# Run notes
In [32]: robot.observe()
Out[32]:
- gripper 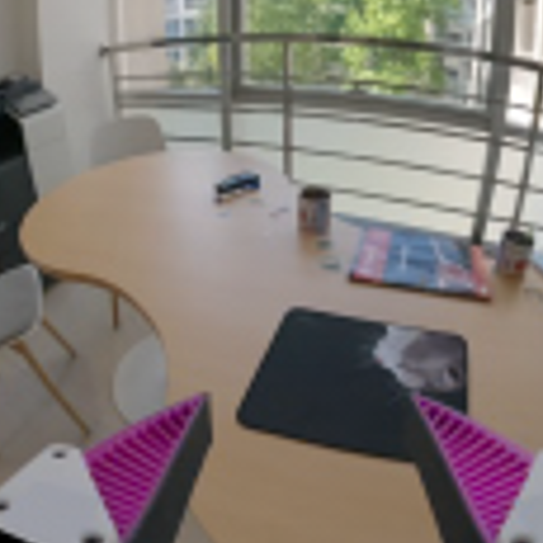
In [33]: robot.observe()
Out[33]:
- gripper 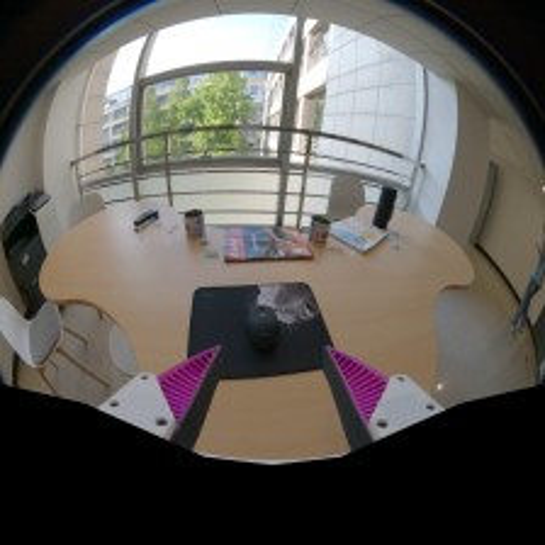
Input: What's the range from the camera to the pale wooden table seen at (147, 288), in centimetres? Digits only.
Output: 50
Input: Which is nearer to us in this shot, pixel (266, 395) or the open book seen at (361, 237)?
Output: pixel (266, 395)
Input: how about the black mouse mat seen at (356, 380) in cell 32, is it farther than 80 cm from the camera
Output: No.
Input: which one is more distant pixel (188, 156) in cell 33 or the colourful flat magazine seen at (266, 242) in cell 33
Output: pixel (188, 156) in cell 33
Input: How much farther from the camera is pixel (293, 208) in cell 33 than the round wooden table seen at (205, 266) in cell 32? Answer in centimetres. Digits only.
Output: 129
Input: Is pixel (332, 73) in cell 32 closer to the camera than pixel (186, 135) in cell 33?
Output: No.
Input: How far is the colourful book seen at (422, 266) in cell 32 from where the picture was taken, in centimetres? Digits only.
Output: 77
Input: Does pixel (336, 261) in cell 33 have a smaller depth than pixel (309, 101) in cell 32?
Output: Yes.
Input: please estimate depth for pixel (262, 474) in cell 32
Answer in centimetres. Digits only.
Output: 44
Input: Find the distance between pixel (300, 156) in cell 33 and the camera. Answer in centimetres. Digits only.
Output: 177
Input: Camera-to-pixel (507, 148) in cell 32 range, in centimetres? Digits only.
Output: 176
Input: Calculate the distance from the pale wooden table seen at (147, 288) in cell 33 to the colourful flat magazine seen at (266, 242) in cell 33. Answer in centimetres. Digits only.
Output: 41
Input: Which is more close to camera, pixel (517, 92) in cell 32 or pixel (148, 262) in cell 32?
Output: pixel (148, 262) in cell 32
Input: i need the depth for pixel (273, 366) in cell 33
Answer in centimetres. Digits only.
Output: 37
